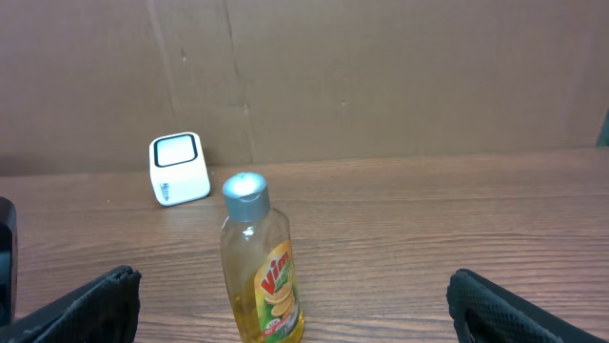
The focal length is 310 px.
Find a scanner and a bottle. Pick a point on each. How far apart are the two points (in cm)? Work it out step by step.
Scanner: at (179, 169), depth ≈ 51.4 cm
Bottle: at (259, 267), depth ≈ 22.0 cm
Difference in the image plane ≈ 18.8 cm
Depth difference = 51.4 − 22.0 = 29.4 cm
Distance = √(difference in the image plane² + depth difference²) = √(18.8² + 29.4²) = 34.9 cm
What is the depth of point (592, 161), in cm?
52.7
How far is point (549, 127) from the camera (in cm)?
57.0
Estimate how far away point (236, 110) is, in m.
0.616
